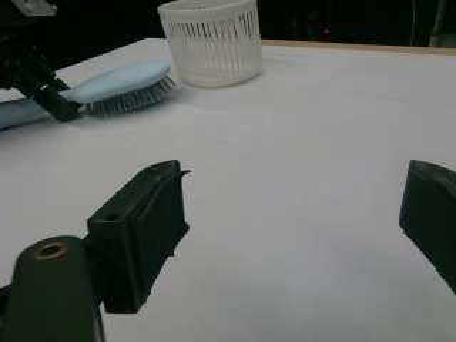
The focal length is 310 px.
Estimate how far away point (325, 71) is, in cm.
40.3
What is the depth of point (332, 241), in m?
0.179
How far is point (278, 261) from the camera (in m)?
0.172
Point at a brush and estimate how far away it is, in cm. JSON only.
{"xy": [100, 86], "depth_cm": 34.4}
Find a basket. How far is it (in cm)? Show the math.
Position in the image: (211, 39)
Opposite edges: (170, 47), (260, 37)
Apparent size = sqrt((260 - 170)^2 + (47 - 37)^2) = 91 px
Physical size: about 11.6 cm
Distance from the camera = focal length * physical size / apparent size = 310 * 11.6 / 91 = 39.5 cm
